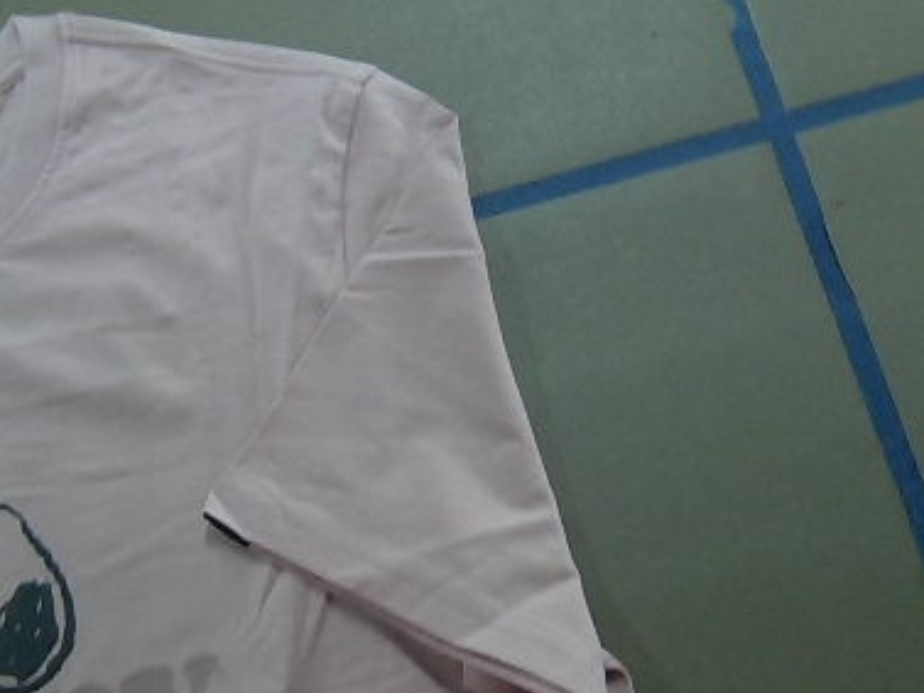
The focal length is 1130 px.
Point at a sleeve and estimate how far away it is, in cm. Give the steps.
Pixel: (388, 481)
Edge pixels: (216, 481), (517, 393)
Size in pixels = √((517 - 216)² + (481 - 393)²) = 314 px
Actual size ≈ 11.6 cm
Distance = focal length × actual size / size in pixels = 1130 × 11.6 / 314 = 41.7 cm
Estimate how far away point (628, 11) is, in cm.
45.5
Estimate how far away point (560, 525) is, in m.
0.406
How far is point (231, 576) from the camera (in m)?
0.411
